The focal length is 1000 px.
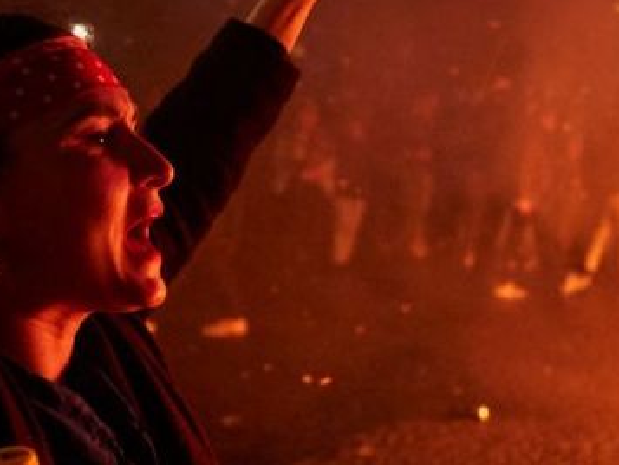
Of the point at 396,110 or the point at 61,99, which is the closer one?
the point at 61,99

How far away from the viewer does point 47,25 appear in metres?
1.64

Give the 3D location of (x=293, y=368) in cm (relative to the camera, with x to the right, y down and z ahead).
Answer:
(-10, 102, 757)

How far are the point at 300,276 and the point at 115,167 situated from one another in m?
9.09

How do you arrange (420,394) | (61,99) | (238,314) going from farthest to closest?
(238,314) > (420,394) > (61,99)

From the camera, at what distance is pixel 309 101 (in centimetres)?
1097

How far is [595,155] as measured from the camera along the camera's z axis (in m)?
11.5

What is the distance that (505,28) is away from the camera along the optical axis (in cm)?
1072

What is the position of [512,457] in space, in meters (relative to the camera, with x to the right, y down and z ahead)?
(1.13, 1.25, 5.48)

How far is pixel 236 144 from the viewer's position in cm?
211

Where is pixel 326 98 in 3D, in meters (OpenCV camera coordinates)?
(0.22, -1.53, 11.52)

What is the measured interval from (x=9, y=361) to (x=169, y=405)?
29 centimetres

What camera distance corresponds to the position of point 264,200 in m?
11.2

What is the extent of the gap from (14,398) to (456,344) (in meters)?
7.08

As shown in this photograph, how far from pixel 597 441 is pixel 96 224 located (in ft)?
15.6

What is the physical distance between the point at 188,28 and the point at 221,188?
9.98 metres

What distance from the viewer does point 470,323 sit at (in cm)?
901

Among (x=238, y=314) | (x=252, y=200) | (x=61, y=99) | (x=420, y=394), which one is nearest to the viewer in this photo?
(x=61, y=99)

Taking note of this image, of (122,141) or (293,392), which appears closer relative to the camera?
(122,141)

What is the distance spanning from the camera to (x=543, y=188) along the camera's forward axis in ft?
37.7

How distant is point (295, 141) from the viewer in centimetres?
1081

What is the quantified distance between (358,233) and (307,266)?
1072mm

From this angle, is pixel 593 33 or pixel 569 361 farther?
pixel 593 33
